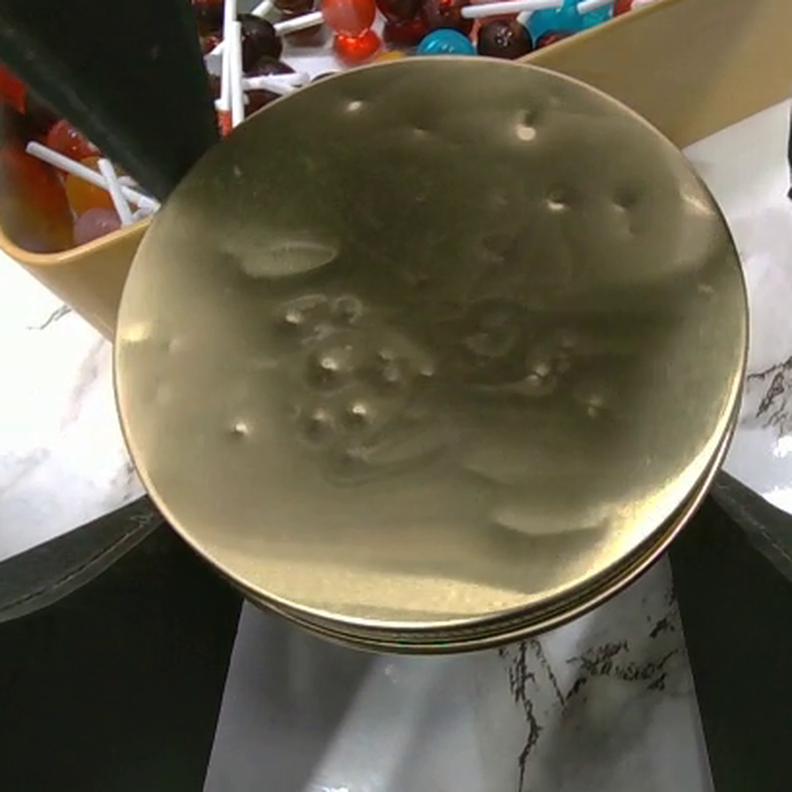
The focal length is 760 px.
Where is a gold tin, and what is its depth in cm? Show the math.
Location: (430, 341)
Endpoints: (117, 355), (744, 355)
Size in the image = 744 − 117 = 627 px
Actual size ≈ 7.8 cm
Depth = focal length × actual size ÷ size in the image = 760 × 7.8 ÷ 627 = 9.5 cm
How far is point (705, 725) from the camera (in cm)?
12.1
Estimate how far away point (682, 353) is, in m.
0.09
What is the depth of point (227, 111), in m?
0.17
